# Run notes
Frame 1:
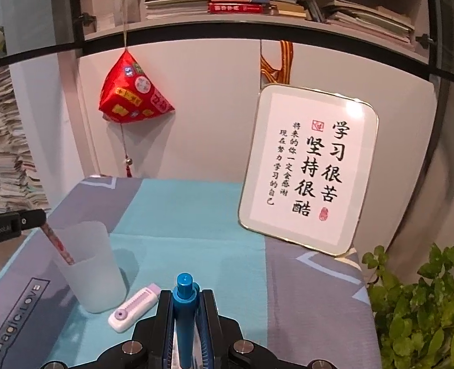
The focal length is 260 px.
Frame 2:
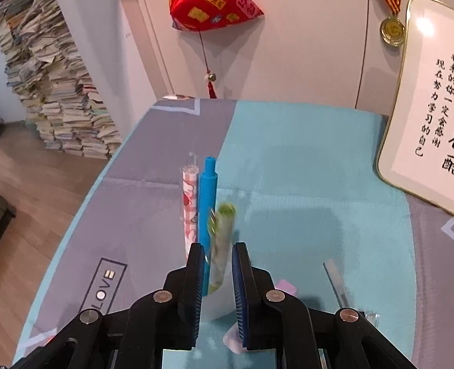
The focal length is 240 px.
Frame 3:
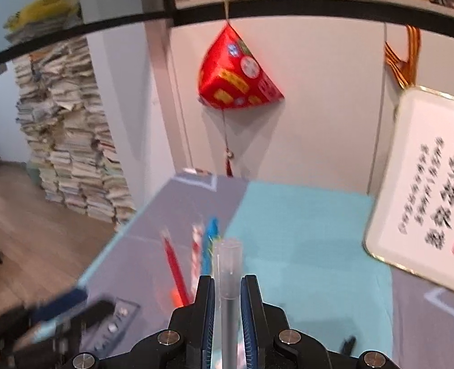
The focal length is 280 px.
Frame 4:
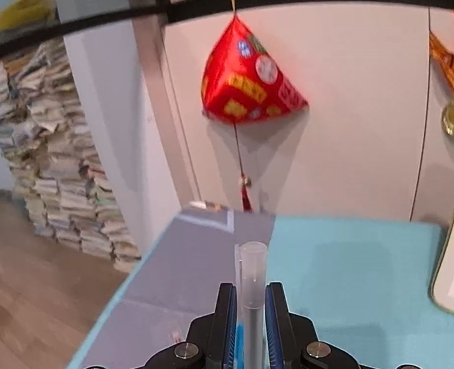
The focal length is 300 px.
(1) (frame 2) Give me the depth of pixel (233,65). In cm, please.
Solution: Roughly 56.2 cm
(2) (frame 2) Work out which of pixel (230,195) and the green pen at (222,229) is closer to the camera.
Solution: The green pen at (222,229)
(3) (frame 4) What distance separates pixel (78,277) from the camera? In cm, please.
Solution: Roughly 117.5 cm
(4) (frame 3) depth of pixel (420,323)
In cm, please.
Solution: Roughly 24.6 cm
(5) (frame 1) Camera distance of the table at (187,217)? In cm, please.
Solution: Roughly 44.1 cm
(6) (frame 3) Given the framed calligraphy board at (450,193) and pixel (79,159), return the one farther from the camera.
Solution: Pixel (79,159)
